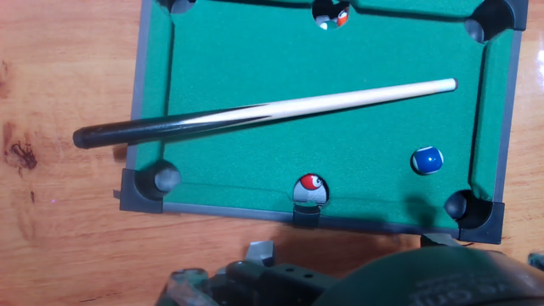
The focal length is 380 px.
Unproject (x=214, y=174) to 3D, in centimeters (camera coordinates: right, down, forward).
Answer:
(-6.1, 1.8, 37.0)

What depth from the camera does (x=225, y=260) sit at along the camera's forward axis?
16.83 inches

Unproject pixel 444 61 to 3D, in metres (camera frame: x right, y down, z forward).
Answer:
(0.157, -0.088, 0.364)

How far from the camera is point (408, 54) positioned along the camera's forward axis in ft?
1.197

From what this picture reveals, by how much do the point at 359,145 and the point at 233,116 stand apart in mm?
123

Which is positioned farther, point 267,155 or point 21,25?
point 21,25

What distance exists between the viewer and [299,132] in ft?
1.211

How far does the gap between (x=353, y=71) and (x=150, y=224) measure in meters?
0.272

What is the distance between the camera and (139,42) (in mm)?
351

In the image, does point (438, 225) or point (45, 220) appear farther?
point (45, 220)

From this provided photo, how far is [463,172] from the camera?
14.46 inches

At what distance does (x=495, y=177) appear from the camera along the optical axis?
352 millimetres

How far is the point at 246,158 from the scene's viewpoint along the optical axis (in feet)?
1.214

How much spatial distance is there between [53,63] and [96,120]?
0.254 feet

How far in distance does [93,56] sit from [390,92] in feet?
1.043

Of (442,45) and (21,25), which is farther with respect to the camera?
(21,25)

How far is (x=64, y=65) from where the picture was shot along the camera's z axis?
1.391ft

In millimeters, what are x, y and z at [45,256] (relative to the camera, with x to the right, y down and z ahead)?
(-258, 112, 428)

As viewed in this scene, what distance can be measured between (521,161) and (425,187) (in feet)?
0.453

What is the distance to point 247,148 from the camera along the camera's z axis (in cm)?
37.0

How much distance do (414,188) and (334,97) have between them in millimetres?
116
